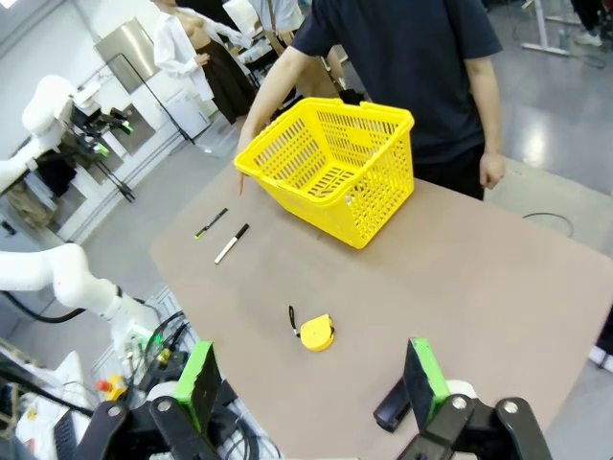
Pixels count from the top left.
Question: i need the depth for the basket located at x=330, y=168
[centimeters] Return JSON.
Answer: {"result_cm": 90.9}

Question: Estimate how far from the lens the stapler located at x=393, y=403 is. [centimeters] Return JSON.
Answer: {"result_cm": 45.3}

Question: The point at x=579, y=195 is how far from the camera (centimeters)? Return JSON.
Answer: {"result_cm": 145.0}

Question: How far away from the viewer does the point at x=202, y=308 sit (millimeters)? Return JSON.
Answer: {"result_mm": 807}

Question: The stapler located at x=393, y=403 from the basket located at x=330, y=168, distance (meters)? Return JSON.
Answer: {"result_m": 0.626}

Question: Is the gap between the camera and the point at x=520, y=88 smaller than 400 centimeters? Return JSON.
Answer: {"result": true}

